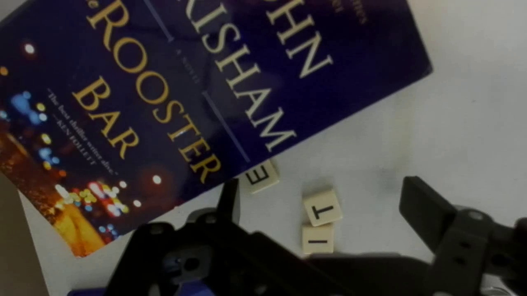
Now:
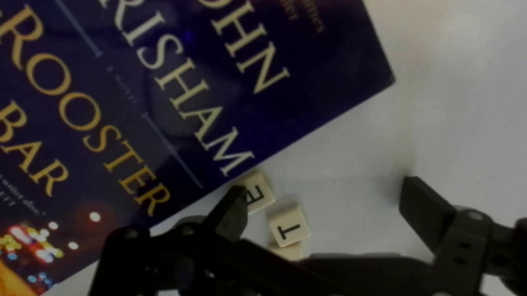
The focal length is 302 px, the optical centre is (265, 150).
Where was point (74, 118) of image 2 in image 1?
[147, 93]
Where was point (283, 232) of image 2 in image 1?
[317, 212]
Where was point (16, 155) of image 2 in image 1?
[100, 121]
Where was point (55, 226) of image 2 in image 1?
[124, 185]
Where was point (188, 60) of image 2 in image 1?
[244, 46]
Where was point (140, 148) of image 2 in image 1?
[198, 121]
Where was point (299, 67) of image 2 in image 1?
[341, 55]
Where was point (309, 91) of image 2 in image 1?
[350, 78]
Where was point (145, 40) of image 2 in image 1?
[209, 28]
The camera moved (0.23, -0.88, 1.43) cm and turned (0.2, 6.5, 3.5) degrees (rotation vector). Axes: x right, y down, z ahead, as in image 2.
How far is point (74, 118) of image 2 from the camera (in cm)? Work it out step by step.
Same point in image 1: (147, 93)
Lens distortion: small
Corrected for the turn = (147, 93) rotated by (-0.2, -6.5, -3.5) degrees = (102, 100)
Disparity in x = 102 − 74 = 28 px
Pixels from centre = 102 − 265 = -163 px
Depth = (focal length × move right − pixels from centre × move ahead) / disparity = (302 × 0.23 − (-163) × 1.43) / 28 = (69.46 − (-233.09)) / 28 = 302.55 / 28 = 10.8 cm
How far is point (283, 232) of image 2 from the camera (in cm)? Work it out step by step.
Same point in image 1: (317, 212)
Lens distortion: small
Corrected for the turn = (317, 212) rotated by (-0.2, -6.5, -3.5) degrees = (286, 210)
Disparity in y = 210 − 232 = -22 px
Pixels from centre = 210 − 150 = 60 px
Depth = (focal length × move down − pixels from centre × move ahead) / disparity = (302 × (-0.88) − 60 × 1.43) / (-22) = (-265.76 − 85.8) / (-22) = -351.56 / (-22) = 16.0 cm
